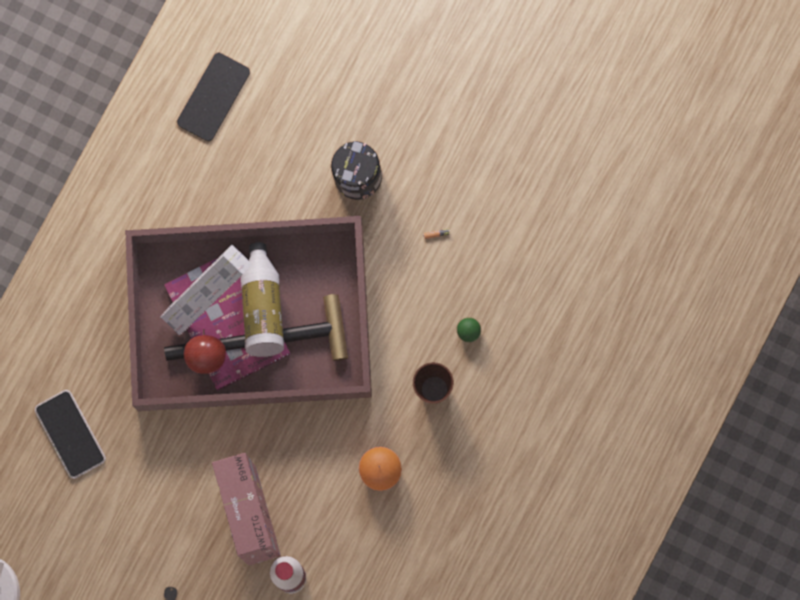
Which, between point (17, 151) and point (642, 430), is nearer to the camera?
point (642, 430)

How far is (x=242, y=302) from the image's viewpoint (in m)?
5.090

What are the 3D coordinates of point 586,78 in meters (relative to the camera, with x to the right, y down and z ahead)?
(0.321, -0.382, 5.153)

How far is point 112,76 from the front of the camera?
6114mm

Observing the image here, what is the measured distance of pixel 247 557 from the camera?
4.901m

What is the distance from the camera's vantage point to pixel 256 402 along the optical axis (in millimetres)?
5058

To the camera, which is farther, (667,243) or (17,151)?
(17,151)

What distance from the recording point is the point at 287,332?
5.071 metres

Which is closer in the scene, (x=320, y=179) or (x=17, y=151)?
(x=320, y=179)

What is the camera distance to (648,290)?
5.088 metres

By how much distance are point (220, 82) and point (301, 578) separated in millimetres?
881

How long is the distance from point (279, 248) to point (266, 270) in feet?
0.300

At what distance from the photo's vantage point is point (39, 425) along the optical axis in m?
5.090

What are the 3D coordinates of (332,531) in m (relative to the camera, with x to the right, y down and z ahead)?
(-0.114, 0.390, 5.041)

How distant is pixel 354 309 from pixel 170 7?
624 mm

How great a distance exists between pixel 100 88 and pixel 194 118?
993mm

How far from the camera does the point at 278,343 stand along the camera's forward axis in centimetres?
499.7
